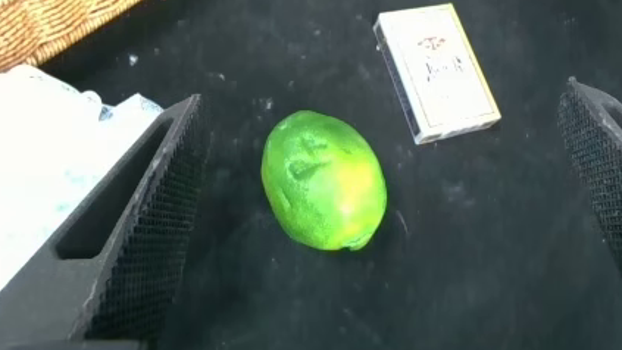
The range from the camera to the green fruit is nine inches.
